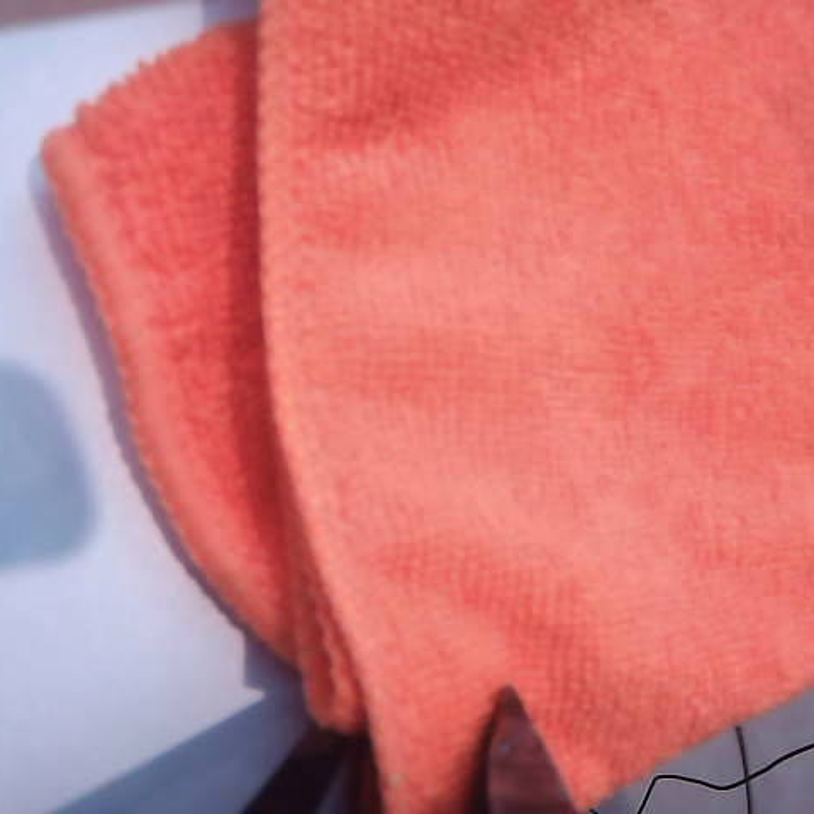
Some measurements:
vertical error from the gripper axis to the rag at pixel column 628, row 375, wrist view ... Up by 0.022 m
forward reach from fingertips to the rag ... 0.050 m
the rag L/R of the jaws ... Right
